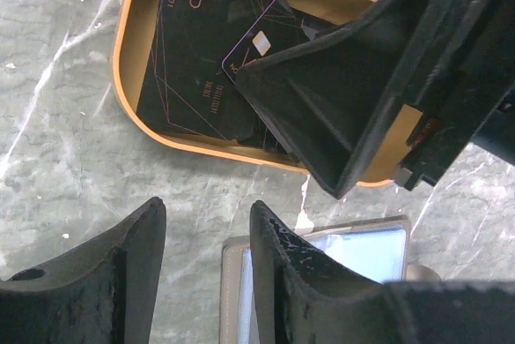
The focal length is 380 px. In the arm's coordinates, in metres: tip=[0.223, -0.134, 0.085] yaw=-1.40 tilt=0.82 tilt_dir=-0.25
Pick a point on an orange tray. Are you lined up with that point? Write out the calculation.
Orange tray: at (331, 0)
Going straight down, the gripper lands at: (158, 169)
Error right in the image ≈ 0.089 m
Error up in the image ≈ 0.094 m
Image right, in the arm's axes = (cos(yaw), sin(yaw)) = (cos(-1.40), sin(-1.40)) = (0.170, -0.985)
Image up, in the arm's axes = (-sin(yaw), cos(yaw)) = (0.985, 0.170)
Move = error right * image right + error up * image up = 0.089 * (0.170, -0.985) + 0.094 * (0.985, 0.170) = (0.108, -0.072) m
Goal = tip + move = (0.223, -0.134) + (0.108, -0.072) = (0.331, -0.206) m
Length of the move = sqrt(0.108^2 + (-0.072)^2) = 0.130 m
Lined up (within 0.02 m)? 0.130 >= 0.02, so no
